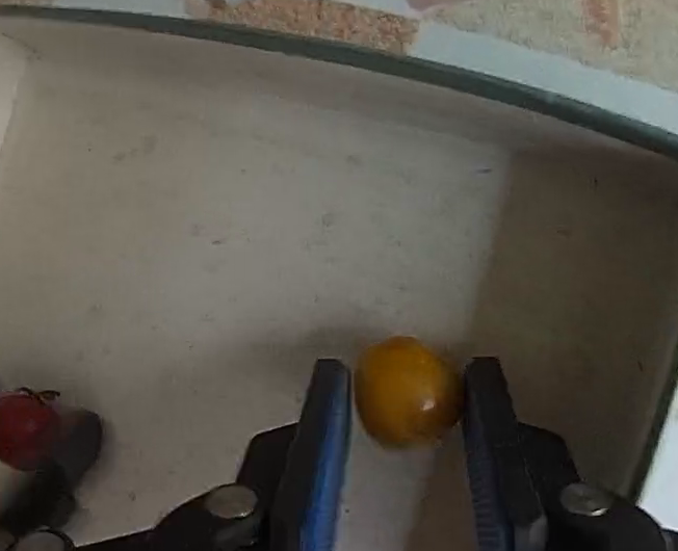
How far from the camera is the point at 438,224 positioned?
0.132 meters

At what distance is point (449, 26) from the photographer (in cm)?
13.4

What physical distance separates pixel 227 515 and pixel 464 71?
7.7 centimetres

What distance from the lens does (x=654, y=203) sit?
11.4cm

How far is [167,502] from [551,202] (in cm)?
12.2

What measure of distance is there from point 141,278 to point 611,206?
0.379ft

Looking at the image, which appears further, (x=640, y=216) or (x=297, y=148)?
(x=297, y=148)

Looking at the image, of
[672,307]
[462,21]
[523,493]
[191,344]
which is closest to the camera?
[523,493]

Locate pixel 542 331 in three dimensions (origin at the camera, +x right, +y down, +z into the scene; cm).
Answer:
(4.0, 1.2, 12.3)

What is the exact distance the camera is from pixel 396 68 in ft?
0.347

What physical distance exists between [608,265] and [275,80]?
0.271ft

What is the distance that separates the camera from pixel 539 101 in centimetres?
9.6

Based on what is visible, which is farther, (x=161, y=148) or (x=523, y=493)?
(x=161, y=148)

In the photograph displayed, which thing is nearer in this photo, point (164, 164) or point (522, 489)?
point (522, 489)

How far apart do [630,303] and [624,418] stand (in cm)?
2.3

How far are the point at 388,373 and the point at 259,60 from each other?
0.224ft

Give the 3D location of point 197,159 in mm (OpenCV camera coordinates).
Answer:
(-36, -29, 157)

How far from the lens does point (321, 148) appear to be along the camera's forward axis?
14.3cm

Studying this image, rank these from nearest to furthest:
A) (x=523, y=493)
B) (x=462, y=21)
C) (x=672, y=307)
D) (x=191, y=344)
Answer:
1. (x=523, y=493)
2. (x=672, y=307)
3. (x=462, y=21)
4. (x=191, y=344)

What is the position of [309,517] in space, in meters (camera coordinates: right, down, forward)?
(-0.004, 0.032, 0.080)

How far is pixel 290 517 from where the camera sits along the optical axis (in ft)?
0.259

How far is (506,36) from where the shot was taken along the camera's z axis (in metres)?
0.129

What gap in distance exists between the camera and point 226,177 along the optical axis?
0.502ft
